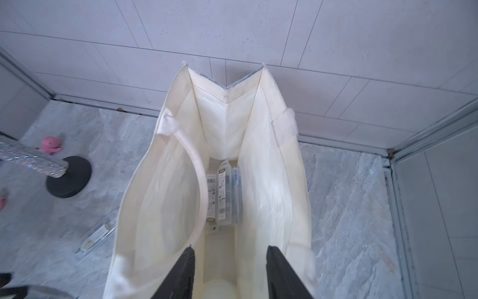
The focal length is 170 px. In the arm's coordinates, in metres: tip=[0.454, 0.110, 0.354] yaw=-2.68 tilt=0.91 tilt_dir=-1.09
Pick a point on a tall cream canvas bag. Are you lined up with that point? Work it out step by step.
Tall cream canvas bag: at (234, 122)
Spot straight below the gripper: (234, 247)
Error right in the image ~ 0.000 m
Error up in the image ~ 0.192 m
Image right, in the arm's axes = (cos(yaw), sin(yaw)) = (cos(-2.68), sin(-2.68)) = (-0.895, -0.445)
Image up, in the arm's axes = (-sin(yaw), cos(yaw)) = (0.445, -0.895)
Move = error right * image right + error up * image up = 0.000 * (-0.895, -0.445) + 0.192 * (0.445, -0.895) = (0.085, -0.172) m
New position = tip + move = (0.454, 0.110) + (0.085, -0.172) = (0.539, -0.062) m
Distance to move = sqrt(0.085**2 + (-0.172)**2) = 0.192 m
Lined up (within 0.02 m)? 0.192 >= 0.02, so no
